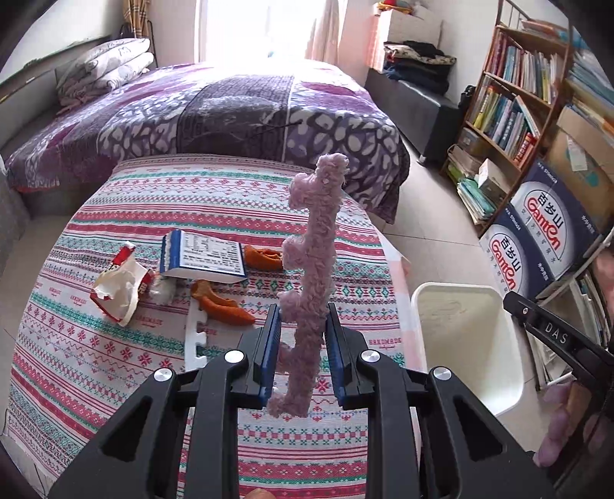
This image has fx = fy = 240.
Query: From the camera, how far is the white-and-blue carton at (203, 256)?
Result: 258 millimeters
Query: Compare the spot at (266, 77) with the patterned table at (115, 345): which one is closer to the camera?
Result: The patterned table at (115, 345)
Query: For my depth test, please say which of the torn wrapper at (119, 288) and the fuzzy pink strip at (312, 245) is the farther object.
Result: The torn wrapper
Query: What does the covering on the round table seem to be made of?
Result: Woven or printed fabric
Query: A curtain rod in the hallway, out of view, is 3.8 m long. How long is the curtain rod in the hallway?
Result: 3.8 m
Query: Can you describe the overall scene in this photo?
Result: A black two-jawed gripper reaches over a round table with a patterned cloth, with a fuzzy pink strip upright between its jaws. A crumpled wrapper, a blue-and-white box and some orange-brown pieces lie on the table. Behind it are a bed with a purple floral cover, a full bookshelf and a white bin.
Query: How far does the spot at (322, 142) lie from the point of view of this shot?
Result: 478 millimeters
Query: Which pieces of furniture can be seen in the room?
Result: A bed, a round table and a bookshelf
